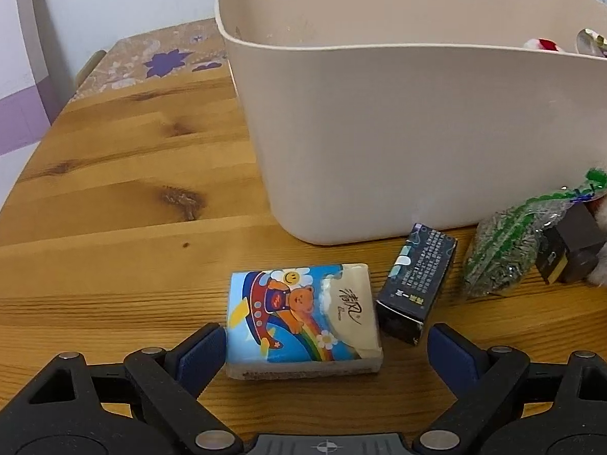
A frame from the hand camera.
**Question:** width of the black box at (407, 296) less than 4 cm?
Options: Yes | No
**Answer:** Yes

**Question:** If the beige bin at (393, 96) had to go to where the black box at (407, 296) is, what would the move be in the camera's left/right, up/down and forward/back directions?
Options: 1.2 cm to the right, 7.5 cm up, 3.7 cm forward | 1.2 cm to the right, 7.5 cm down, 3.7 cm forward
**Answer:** 1.2 cm to the right, 7.5 cm down, 3.7 cm forward

